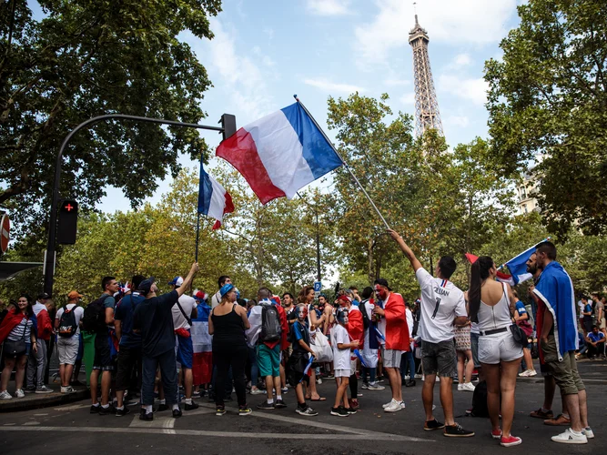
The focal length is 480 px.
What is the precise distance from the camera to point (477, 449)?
15.3 feet

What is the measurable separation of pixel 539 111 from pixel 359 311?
1261cm

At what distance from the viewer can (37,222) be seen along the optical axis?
18.9 meters

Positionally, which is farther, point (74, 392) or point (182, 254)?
point (182, 254)

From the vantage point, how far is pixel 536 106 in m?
16.7

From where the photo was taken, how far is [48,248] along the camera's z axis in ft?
31.7

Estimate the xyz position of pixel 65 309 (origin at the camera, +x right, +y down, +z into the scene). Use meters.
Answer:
(-4.59, 1.59, 9.34)

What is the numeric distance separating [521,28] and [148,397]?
1743 cm

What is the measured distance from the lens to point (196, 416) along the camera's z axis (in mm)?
6913

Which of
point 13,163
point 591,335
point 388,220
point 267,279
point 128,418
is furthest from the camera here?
point 267,279

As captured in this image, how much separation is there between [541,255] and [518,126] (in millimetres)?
12734

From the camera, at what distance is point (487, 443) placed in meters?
4.86

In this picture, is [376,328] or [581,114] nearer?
[376,328]

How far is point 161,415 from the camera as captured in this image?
7.01 metres

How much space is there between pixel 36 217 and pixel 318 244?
15.5 metres

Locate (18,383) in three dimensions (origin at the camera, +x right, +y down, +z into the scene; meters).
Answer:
(-4.99, 2.74, 8.53)

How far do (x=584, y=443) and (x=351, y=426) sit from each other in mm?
2506

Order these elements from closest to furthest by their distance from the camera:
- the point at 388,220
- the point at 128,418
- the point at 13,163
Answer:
1. the point at 128,418
2. the point at 13,163
3. the point at 388,220

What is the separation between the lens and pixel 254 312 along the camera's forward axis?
8116mm

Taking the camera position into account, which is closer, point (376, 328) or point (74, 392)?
point (376, 328)

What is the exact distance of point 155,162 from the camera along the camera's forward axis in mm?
16491

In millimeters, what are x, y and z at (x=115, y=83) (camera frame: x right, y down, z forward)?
(-5896, -4517, 15176)

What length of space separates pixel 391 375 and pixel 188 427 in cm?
283
